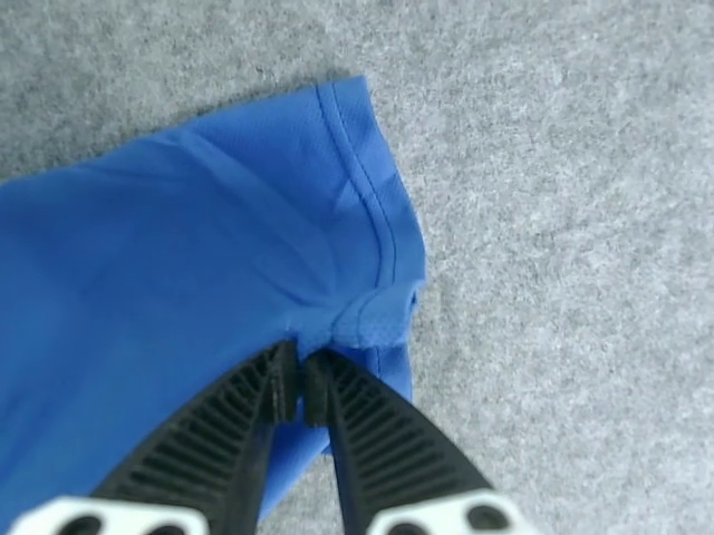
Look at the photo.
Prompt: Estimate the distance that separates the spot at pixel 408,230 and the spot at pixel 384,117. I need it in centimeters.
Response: Roughly 4.8 centimeters.

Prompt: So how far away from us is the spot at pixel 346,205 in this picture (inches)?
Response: The spot at pixel 346,205 sits about 6.9 inches away.

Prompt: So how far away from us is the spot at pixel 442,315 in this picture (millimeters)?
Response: 209 millimeters, roughly.

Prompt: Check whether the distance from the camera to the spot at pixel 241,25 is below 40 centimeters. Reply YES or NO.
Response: YES

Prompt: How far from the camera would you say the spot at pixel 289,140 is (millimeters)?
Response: About 174 millimeters.

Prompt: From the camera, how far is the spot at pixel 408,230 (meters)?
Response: I'd estimate 0.176 meters.

